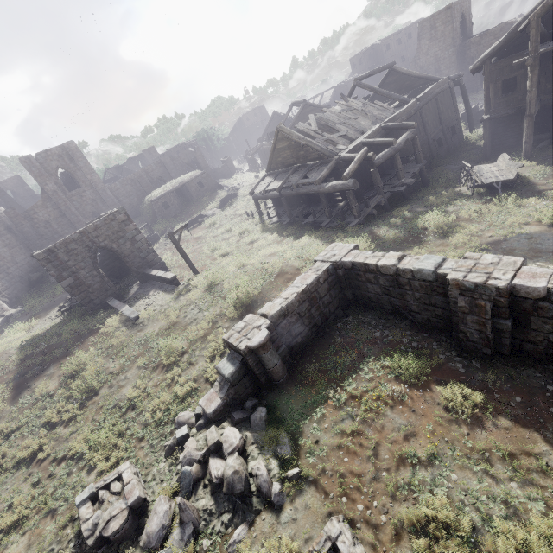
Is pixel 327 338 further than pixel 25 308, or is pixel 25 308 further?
pixel 25 308

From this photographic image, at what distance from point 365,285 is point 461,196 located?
1021 cm

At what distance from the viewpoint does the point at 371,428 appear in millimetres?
7016

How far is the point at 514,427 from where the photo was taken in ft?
19.9

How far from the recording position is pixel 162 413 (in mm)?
9570

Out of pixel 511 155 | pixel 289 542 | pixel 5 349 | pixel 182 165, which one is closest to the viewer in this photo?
pixel 289 542

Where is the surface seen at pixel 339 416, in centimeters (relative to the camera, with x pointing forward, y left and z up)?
(754, -171, -383)

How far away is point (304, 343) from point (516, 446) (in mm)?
6016

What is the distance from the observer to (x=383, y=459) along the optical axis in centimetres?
634

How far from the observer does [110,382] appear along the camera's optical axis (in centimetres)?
1194

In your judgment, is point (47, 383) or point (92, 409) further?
point (47, 383)

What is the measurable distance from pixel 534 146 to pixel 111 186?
43698 millimetres

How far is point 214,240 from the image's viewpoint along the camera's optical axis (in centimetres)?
2359

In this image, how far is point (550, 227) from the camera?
37.6 feet

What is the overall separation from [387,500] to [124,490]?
250 inches

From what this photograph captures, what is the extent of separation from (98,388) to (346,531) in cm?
1110

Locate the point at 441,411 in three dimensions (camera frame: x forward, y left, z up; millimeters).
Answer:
(6727, -4025, -3290)

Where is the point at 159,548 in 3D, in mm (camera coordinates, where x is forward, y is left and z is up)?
(6145, 2602, -6039)

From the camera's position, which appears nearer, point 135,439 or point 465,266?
point 465,266

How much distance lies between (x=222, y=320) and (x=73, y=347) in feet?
27.8

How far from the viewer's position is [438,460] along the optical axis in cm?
598

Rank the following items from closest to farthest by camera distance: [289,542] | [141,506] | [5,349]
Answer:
[289,542] < [141,506] < [5,349]

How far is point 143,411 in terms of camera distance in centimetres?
1005
